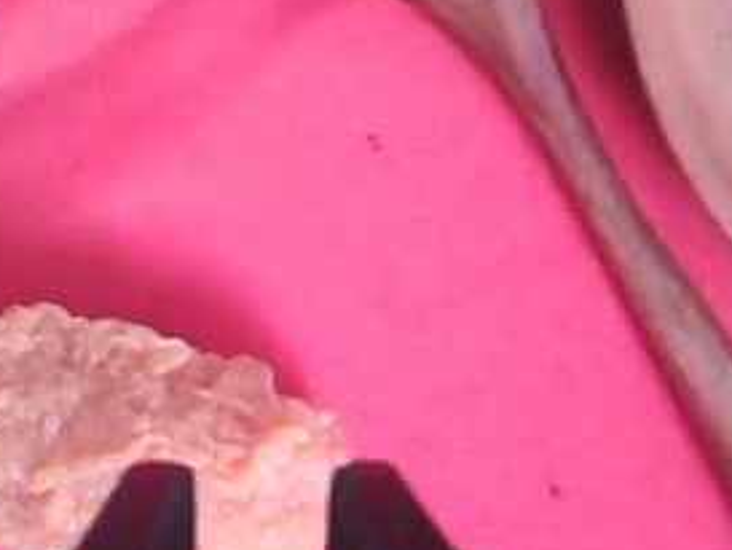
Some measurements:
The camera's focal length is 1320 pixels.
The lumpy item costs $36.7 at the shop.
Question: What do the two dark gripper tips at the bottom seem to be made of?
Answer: Dark plastic or rubber

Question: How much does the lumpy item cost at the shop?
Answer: The lumpy item costs $36.7.

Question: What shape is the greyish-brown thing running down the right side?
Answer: It is a long, narrow strip that curves gently.

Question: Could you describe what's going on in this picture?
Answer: Two dark gripper tips reach in from the bottom, next to a lumpy, tan-orange object on a bright pink surface. On the right, a greyish-brown band runs down the view, and part of a pale beige object shows in the upper corner.

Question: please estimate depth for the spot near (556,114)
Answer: 20.8 cm

